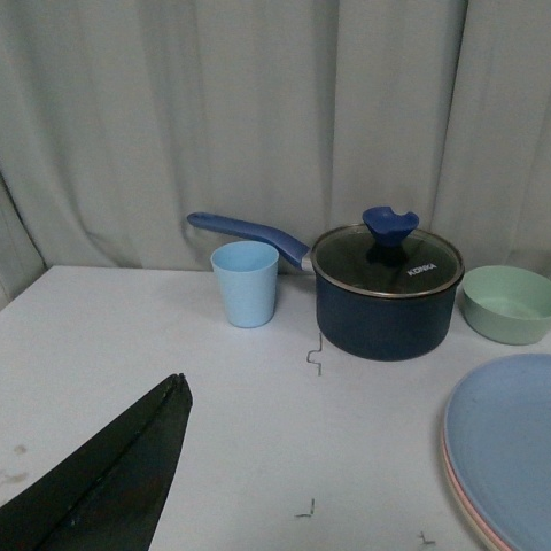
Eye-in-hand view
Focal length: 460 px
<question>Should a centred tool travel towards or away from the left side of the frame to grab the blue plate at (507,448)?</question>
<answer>Away from</answer>
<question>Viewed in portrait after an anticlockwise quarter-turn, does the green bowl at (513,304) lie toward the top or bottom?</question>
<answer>Top</answer>
